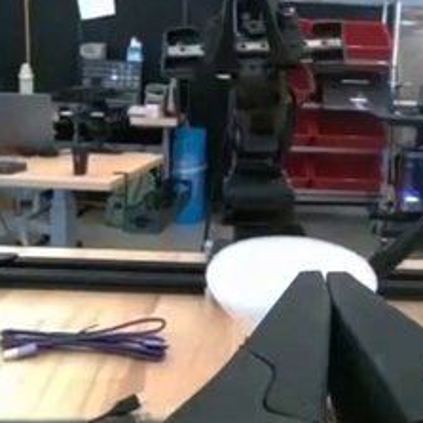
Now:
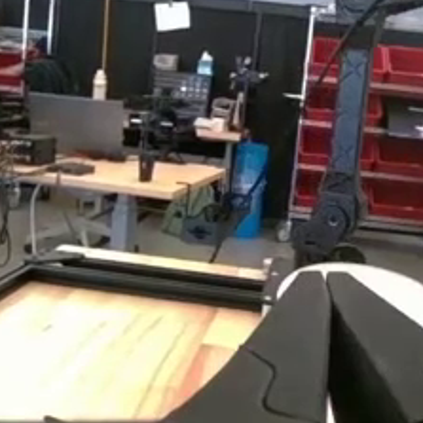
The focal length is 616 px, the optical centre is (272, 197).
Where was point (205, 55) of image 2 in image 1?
[134, 42]
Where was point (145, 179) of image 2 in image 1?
[80, 172]
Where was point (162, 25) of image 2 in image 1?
[86, 13]
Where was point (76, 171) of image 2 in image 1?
[7, 170]
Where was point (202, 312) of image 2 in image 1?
[144, 300]
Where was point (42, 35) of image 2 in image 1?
out of view
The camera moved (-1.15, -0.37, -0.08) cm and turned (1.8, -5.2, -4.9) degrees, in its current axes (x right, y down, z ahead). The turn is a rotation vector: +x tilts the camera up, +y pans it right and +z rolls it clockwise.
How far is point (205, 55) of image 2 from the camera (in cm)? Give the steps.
In image 1: (134, 42)
Lens distortion: small
With the camera's turn undone = (134, 42) rotated by (-1.8, 5.2, 4.9) degrees = (205, 56)
Shift in y = 56 − 55 = 1 px, too small to triangulate
Estimated depth ≈ 476.6 cm
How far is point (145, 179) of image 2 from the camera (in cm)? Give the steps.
In image 1: (80, 172)
Lens distortion: small
With the camera's turn undone = (80, 172) rotated by (-1.8, 5.2, 4.9) degrees = (142, 178)
Shift in x = 142 − 145 = -3 px, too small to triangulate
Estimated depth ≈ 212.4 cm
